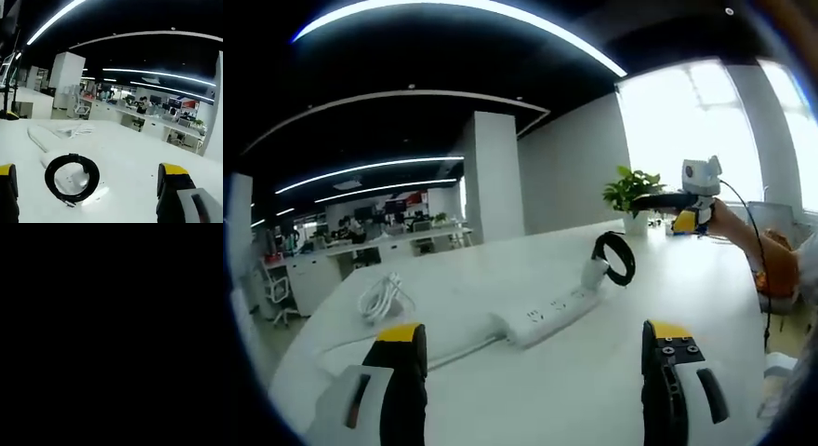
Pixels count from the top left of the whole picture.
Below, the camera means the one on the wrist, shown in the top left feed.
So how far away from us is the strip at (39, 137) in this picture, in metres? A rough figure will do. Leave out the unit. 0.45
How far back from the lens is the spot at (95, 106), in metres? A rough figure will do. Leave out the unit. 3.26
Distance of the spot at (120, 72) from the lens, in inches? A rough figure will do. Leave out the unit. 201
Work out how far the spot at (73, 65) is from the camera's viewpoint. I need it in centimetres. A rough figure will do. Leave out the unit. 475
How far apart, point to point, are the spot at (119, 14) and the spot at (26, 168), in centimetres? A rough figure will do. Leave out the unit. 296
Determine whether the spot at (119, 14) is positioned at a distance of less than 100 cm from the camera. No.
